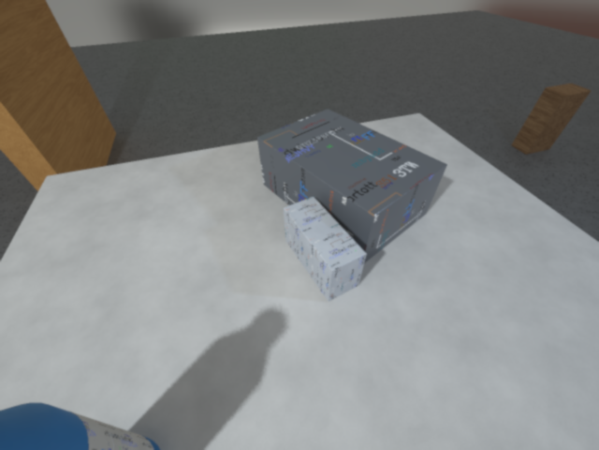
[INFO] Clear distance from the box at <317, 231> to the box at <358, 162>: 0.2 inches
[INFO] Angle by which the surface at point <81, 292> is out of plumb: 90 deg
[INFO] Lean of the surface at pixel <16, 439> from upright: 24 deg
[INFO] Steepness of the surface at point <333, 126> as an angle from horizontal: 0 deg
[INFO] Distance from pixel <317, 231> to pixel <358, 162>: 4.3 inches
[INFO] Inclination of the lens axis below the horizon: 46 deg
